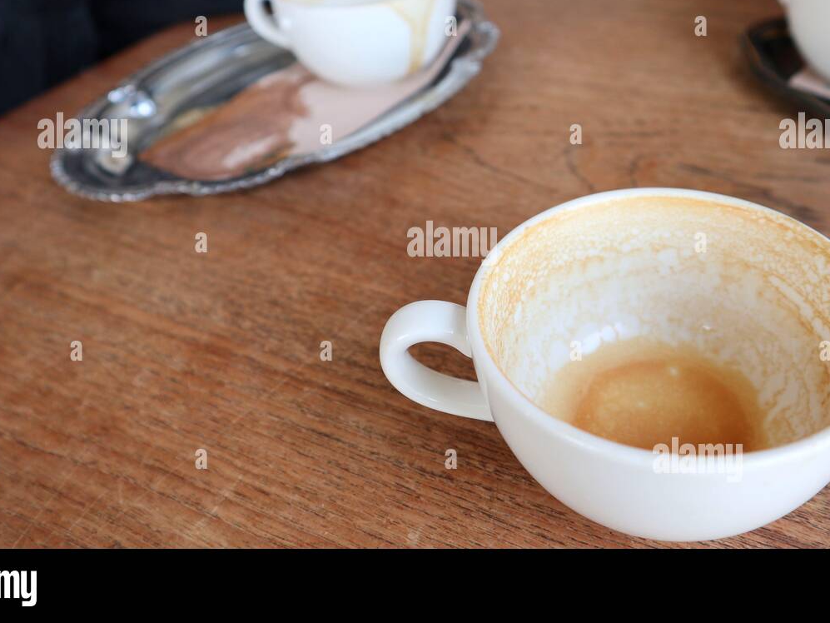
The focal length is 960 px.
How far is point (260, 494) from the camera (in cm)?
26.1
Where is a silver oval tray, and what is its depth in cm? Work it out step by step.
Location: (216, 86)
Edges: (51, 157), (495, 44)
Size in pixels = √((495 − 51)² + (157 − 44)²) = 458 px
Actual size ≈ 20.3 cm
Depth = focal length × actual size ÷ size in pixels = 960 × 20.3 ÷ 458 = 42.6 cm
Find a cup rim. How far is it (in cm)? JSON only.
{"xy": [643, 454], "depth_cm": 19.9}
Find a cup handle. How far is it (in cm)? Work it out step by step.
Location: (422, 375)
Edges: (404, 306), (462, 416)
Size in pixels = √((462 − 404)² + (416 − 306)²) = 124 px
Actual size ≈ 3.1 cm
Depth = focal length × actual size ÷ size in pixels = 960 × 3.1 ÷ 124 = 24.0 cm
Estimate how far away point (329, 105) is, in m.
0.419
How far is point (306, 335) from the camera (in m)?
0.309
